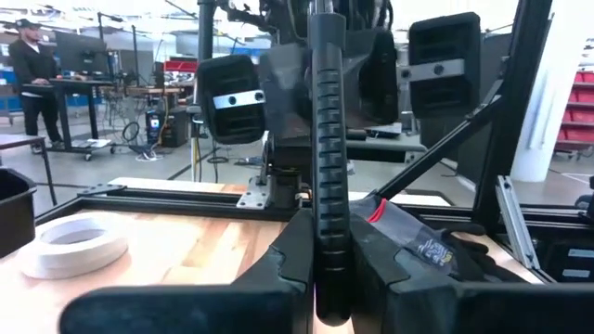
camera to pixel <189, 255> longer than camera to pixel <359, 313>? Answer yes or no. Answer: Yes.
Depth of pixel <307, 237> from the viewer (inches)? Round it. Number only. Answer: 3
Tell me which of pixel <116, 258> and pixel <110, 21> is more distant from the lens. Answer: pixel <110, 21>
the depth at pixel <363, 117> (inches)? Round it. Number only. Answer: 7
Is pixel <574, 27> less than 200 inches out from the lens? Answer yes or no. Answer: Yes.
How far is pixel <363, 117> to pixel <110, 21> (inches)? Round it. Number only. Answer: 198
